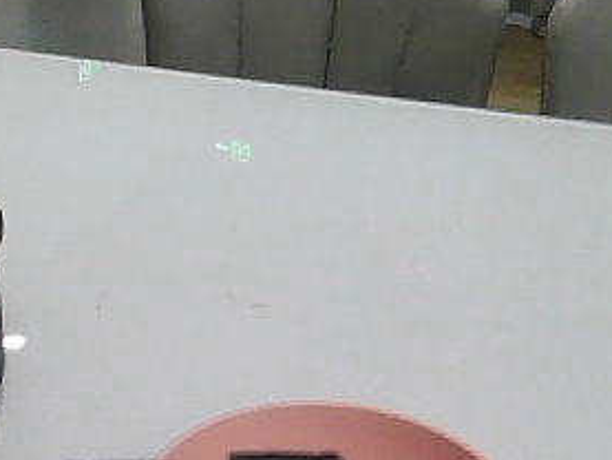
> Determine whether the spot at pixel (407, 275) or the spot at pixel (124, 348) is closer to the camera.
spot at pixel (124, 348)
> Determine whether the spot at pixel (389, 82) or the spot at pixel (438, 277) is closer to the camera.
spot at pixel (438, 277)
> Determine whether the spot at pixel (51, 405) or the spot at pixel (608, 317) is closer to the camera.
spot at pixel (51, 405)
